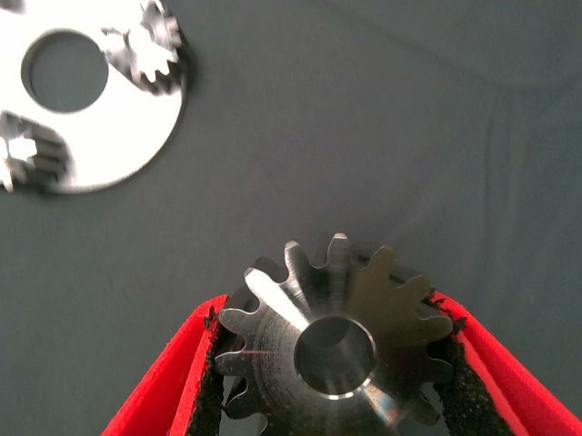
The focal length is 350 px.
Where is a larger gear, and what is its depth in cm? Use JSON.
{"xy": [337, 349], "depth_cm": 7.6}
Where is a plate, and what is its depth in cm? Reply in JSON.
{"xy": [100, 137], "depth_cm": 20.7}
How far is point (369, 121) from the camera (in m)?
0.23
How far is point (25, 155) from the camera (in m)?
0.18
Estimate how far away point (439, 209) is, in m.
0.23
